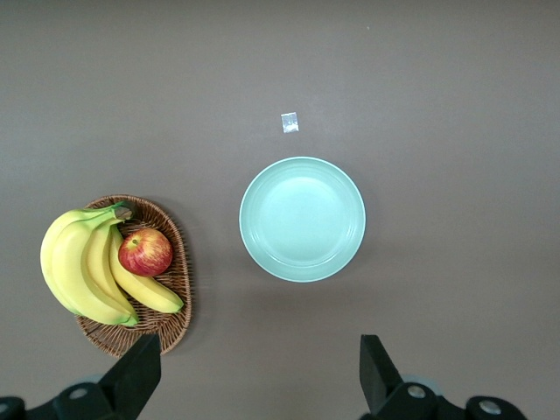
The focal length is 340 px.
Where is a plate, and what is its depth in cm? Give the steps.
Location: (302, 212)
Edges: (239, 219), (365, 219)
Size in the image = 365 - 239 = 126 px
True size: about 19.7 cm
Depth = focal length * true size / size in the image = 340 * 19.7 / 126 = 53.2 cm
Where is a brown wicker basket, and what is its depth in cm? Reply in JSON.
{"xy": [114, 339], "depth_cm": 57.9}
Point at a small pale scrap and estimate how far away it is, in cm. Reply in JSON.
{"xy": [290, 126], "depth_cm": 54.0}
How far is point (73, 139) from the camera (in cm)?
56.8
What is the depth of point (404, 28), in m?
0.514
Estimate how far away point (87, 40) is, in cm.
55.0
